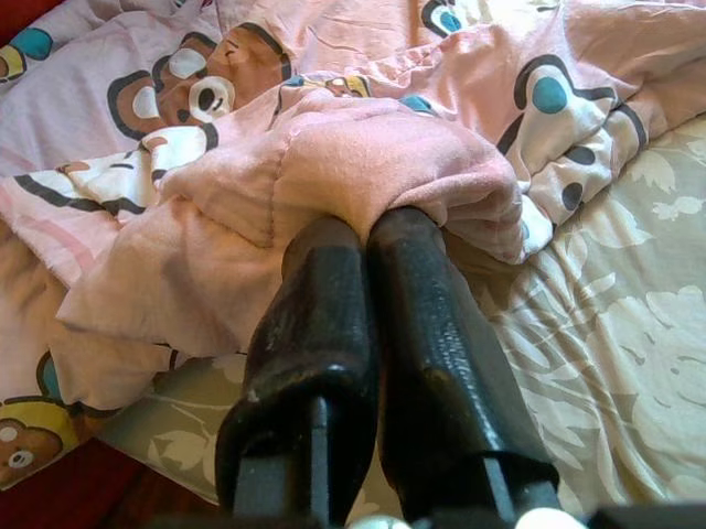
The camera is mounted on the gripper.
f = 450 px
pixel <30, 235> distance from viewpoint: 28.8 cm
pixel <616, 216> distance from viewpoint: 33.5 cm
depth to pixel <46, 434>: 28.6 cm
